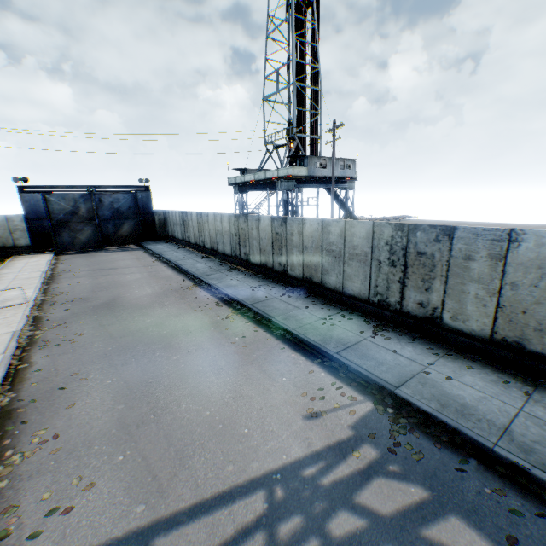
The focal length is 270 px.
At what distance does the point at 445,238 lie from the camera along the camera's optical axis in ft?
24.6

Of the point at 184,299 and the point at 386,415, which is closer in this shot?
the point at 386,415

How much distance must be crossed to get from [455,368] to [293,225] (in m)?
8.36

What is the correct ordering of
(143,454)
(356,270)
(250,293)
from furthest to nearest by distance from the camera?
(250,293), (356,270), (143,454)

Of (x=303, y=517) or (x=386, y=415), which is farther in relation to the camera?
(x=386, y=415)

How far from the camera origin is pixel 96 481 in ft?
15.0

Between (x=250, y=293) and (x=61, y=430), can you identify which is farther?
(x=250, y=293)

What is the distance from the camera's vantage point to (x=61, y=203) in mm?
26312

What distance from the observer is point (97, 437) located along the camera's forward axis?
17.9 ft

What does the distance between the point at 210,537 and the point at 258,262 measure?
13.0m

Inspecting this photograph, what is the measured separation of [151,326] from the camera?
404 inches

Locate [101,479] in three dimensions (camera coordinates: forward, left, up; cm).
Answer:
(462, 290, -349)

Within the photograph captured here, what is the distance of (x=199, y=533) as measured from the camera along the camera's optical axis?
12.5 ft

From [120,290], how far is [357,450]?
13.9 meters

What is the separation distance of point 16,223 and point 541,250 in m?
34.8

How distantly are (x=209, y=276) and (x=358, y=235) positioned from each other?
30.5ft

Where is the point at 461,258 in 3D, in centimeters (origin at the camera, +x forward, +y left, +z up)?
(727, -503, 38)

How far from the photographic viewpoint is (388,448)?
5016mm

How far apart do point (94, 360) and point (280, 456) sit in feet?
20.9

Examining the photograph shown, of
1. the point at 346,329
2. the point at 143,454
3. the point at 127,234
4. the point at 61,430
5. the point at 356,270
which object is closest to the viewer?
the point at 143,454

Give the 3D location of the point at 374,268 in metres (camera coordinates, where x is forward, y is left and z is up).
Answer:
(9.56, -3.54, 0.16)

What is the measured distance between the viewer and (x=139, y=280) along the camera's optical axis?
647 inches

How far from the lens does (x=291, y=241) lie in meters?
13.1
